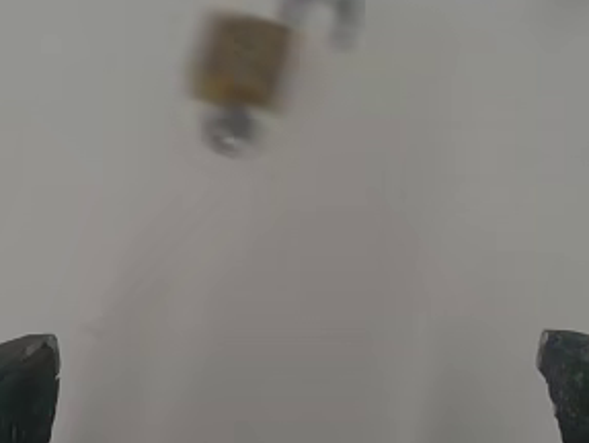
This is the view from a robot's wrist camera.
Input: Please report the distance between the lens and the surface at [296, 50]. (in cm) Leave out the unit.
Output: 22
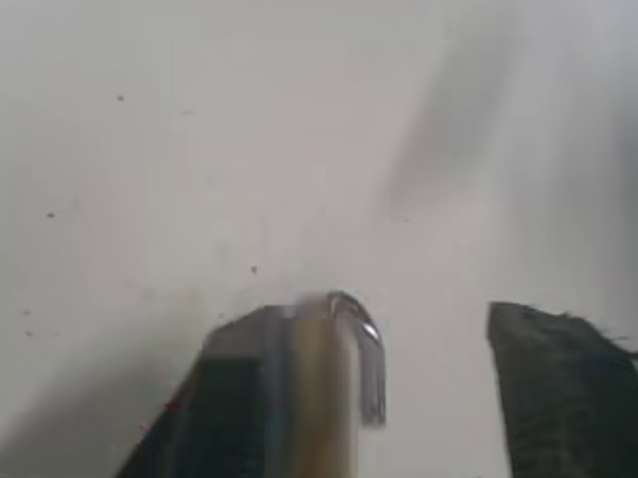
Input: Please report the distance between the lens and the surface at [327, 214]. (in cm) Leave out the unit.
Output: 17
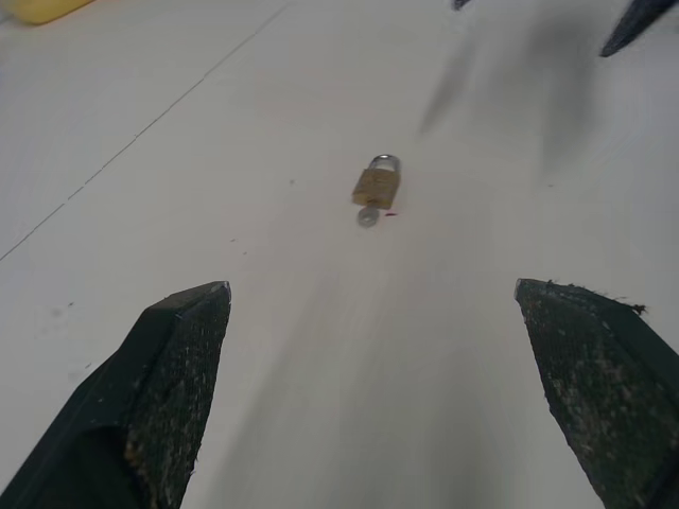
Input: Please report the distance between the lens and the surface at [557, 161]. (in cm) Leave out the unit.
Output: 24
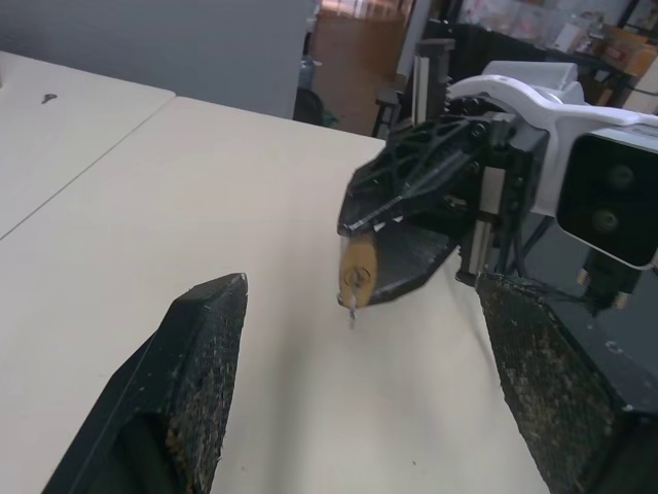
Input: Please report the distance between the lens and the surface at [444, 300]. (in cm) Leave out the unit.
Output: 34
